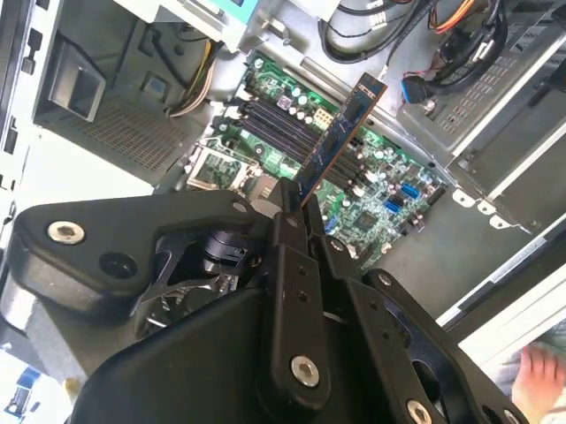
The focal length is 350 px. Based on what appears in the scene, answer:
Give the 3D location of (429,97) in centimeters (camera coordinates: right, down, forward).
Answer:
(12.1, -9.4, 28.6)

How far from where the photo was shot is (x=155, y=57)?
0.34m

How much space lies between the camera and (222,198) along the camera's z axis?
0.11 m

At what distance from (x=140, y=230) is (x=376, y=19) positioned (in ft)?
1.02

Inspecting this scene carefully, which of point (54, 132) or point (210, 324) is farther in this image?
point (54, 132)

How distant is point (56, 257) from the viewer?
6.3cm

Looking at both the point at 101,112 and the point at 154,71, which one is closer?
the point at 101,112

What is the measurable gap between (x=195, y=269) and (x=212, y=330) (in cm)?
3.8

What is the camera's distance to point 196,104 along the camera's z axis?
0.34 metres

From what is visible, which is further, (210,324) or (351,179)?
(351,179)

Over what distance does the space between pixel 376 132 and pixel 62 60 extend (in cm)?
27.2

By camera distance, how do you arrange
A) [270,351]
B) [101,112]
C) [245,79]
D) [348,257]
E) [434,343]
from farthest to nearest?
[245,79]
[101,112]
[348,257]
[434,343]
[270,351]

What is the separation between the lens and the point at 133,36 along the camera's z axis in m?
0.33

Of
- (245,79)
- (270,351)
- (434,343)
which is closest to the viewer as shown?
(270,351)

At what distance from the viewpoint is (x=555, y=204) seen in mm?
247

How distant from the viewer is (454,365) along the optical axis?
87mm

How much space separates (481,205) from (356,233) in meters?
0.19

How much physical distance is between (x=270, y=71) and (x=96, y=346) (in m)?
0.31

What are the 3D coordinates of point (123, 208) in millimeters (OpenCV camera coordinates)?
(-38, -1, 83)

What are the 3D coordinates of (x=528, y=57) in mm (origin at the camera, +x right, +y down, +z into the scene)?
(148, -93, 209)

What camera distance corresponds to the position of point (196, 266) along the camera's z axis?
4.15 inches

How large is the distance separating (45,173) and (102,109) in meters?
0.07

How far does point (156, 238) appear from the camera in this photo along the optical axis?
0.08 meters
